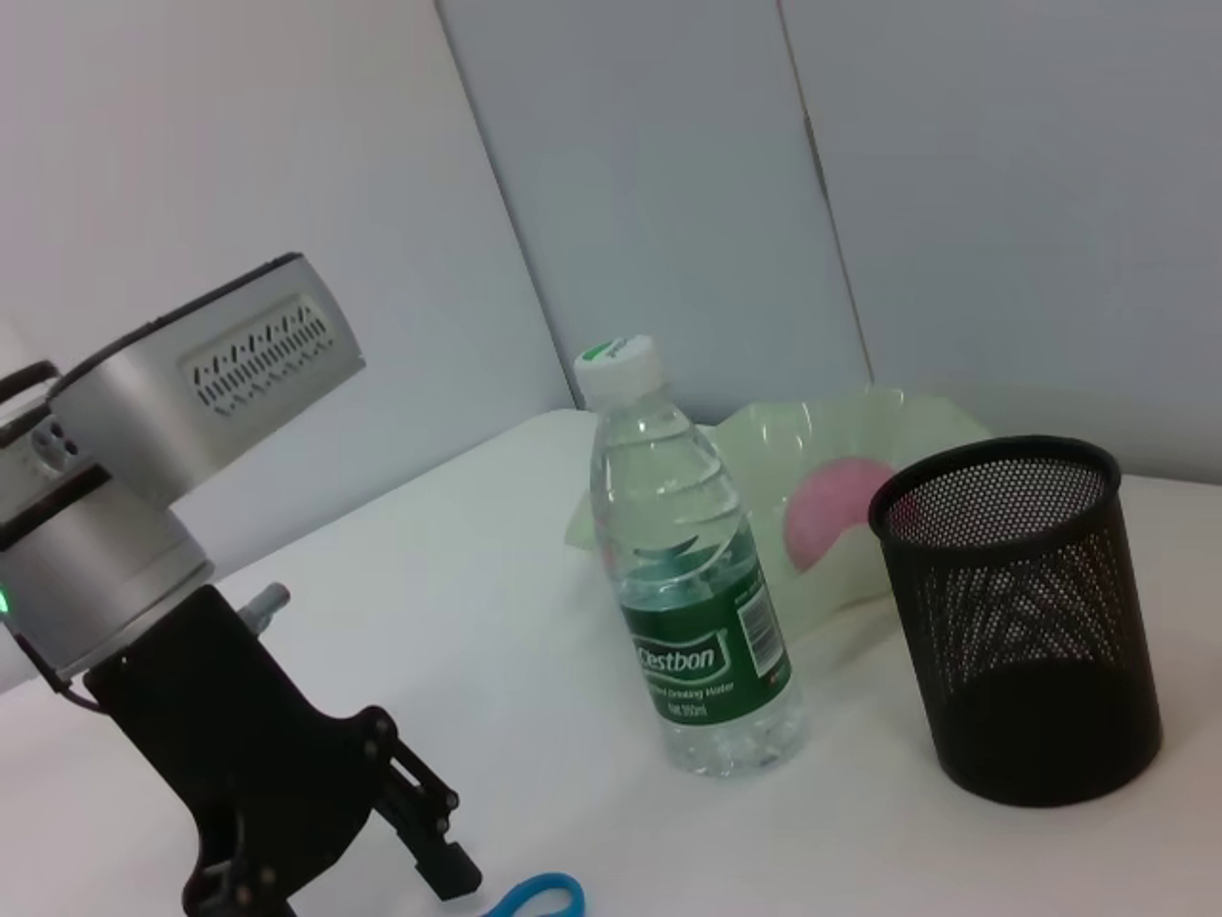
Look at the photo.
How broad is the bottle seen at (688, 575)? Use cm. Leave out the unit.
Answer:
5.8
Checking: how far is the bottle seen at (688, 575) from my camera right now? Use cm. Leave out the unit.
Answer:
43.4
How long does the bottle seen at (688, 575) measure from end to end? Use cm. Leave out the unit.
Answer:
17.9
